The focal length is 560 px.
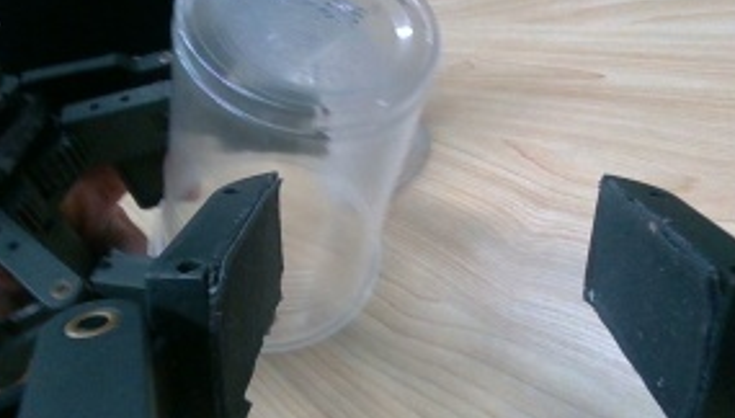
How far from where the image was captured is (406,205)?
30.5 centimetres

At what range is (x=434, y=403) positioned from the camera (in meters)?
0.22

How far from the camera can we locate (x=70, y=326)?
0.07 meters

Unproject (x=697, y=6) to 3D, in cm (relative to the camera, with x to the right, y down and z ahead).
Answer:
(18.0, -11.0, 29.6)

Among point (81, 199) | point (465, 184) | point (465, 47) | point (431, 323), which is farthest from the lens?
point (465, 47)

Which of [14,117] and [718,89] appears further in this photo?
[718,89]

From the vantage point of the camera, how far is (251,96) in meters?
0.16

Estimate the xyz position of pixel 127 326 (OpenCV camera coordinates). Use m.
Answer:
(-0.029, 0.014, 0.068)

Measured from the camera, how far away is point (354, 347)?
25.5cm

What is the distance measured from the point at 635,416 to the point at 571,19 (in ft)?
0.84

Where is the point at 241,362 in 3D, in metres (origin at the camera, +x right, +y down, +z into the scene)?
(-0.018, 0.022, 0.083)

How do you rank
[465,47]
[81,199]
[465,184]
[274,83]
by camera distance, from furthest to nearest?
[465,47] → [465,184] → [81,199] → [274,83]

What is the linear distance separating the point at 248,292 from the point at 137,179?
15.0 centimetres

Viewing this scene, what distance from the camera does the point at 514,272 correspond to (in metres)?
0.24

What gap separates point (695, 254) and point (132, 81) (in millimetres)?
189

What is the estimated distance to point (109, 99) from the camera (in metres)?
0.19

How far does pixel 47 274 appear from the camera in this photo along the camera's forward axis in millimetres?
146

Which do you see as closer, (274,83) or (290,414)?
(274,83)

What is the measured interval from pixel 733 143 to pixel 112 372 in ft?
0.81

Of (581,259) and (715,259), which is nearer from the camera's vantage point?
(715,259)

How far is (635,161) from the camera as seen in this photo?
0.806 feet

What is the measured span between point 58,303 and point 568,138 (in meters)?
0.23

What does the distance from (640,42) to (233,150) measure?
24.0cm
